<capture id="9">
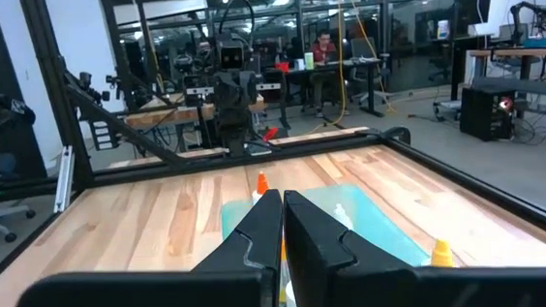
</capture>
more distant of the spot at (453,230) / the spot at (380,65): The spot at (380,65)
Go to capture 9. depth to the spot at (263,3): 15 ft
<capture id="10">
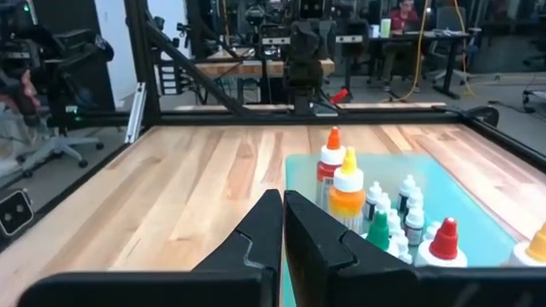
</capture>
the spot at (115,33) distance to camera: 11 ft
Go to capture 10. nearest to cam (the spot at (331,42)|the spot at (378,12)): The spot at (331,42)
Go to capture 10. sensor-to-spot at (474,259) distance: 1 ft
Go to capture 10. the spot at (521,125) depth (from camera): 11 ft
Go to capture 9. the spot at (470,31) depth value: 13 ft
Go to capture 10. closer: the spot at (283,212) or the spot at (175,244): The spot at (283,212)
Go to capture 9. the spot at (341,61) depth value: 15 ft
